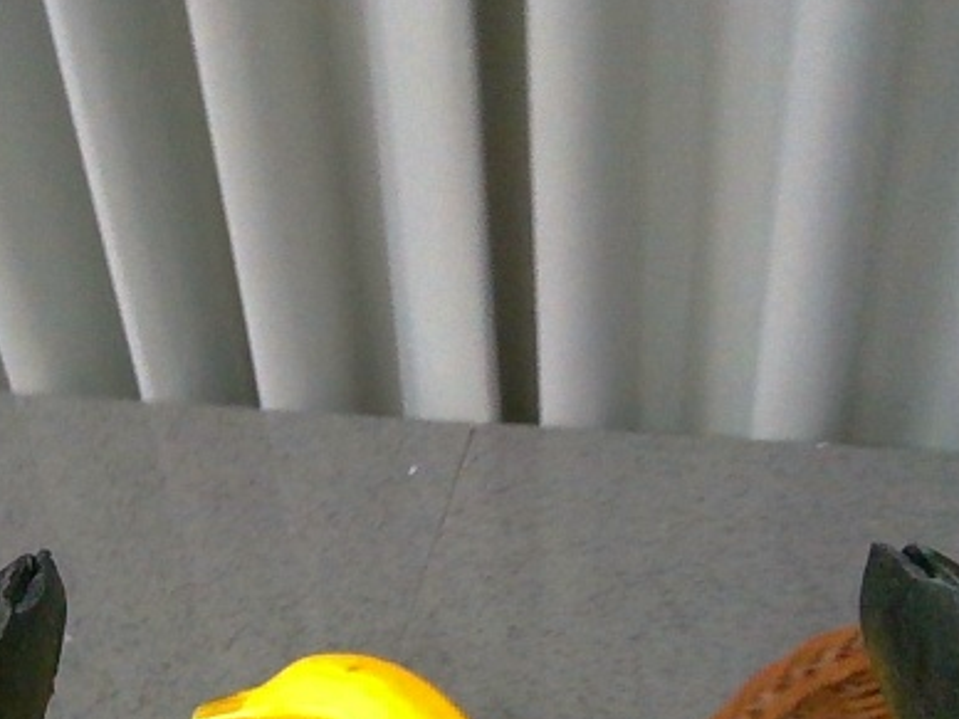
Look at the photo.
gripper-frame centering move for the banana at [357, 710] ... 6 mm left / 222 mm down
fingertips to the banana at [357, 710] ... 279 mm
